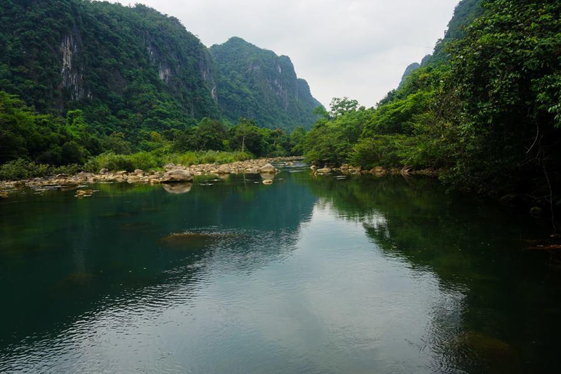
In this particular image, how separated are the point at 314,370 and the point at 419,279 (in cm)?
406

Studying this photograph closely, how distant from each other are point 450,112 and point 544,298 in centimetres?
811

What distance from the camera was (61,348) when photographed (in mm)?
5527

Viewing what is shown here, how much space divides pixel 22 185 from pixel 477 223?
1260 inches

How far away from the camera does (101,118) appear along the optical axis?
67.1 metres

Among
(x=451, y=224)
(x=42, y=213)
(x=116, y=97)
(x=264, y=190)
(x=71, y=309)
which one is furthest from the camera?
(x=116, y=97)

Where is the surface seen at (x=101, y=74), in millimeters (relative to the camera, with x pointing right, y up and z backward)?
(-38469, 24303, -77125)

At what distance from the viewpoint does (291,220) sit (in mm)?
14625

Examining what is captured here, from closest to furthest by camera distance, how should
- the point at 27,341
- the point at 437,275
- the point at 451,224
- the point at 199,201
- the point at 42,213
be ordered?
1. the point at 27,341
2. the point at 437,275
3. the point at 451,224
4. the point at 42,213
5. the point at 199,201

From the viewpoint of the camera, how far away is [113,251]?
10.6 metres

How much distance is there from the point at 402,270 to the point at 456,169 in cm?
894

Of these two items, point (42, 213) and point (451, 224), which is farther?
point (42, 213)

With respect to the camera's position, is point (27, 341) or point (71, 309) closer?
point (27, 341)

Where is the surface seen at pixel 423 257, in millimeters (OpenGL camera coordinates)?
(3764, -1847, -9430)

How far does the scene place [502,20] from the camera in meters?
8.89

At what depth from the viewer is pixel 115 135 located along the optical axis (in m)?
57.1

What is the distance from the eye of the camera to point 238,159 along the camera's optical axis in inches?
2248

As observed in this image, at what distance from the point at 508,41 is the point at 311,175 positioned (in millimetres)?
27537

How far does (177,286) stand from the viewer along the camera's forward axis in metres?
7.84

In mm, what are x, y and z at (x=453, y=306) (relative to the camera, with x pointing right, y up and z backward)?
(3117, -2162, -6461)

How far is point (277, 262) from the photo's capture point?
9383 millimetres

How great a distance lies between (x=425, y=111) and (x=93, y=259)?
26.6 metres

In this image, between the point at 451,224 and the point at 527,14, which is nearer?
the point at 527,14
